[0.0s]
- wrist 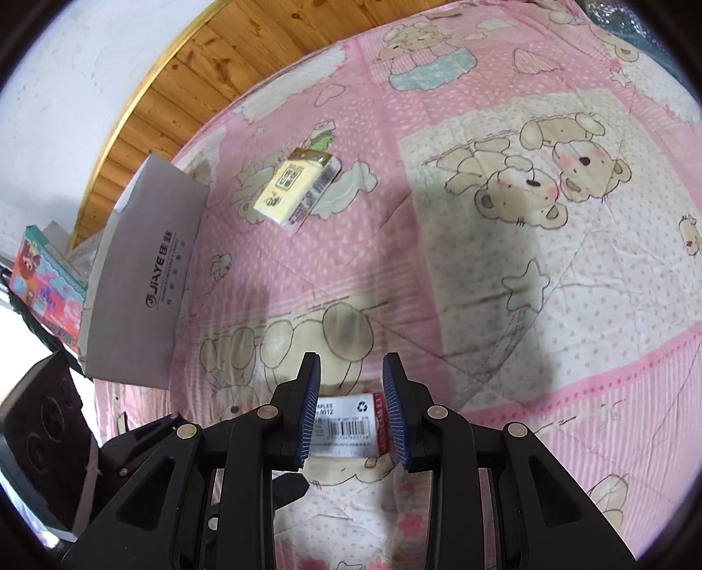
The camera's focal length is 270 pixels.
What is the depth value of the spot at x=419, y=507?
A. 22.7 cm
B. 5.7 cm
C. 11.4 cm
C

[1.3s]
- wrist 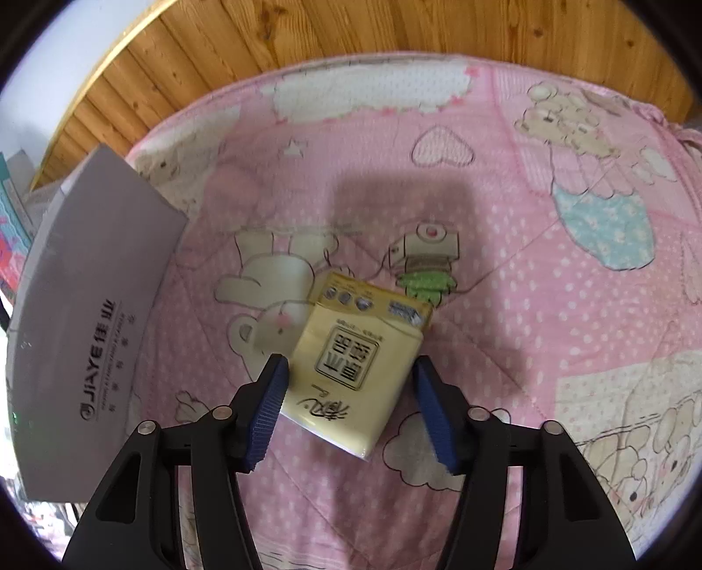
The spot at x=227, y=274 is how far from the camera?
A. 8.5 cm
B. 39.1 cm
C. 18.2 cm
C

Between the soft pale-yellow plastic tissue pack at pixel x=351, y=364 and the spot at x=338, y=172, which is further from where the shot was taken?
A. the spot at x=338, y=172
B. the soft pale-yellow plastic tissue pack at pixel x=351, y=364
A

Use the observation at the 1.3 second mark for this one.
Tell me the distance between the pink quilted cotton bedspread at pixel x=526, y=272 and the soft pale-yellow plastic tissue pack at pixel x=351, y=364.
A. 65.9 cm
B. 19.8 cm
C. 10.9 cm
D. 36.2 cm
C

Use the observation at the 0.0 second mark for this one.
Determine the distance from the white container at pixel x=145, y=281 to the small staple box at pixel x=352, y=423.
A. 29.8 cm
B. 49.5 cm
A

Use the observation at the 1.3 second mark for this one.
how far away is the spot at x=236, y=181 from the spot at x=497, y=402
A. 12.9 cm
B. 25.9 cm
B

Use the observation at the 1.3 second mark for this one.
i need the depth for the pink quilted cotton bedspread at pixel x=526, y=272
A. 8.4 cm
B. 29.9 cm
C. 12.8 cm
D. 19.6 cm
C

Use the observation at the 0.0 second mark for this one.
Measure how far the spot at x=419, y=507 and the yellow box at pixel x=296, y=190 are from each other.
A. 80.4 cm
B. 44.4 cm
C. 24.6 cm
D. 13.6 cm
C

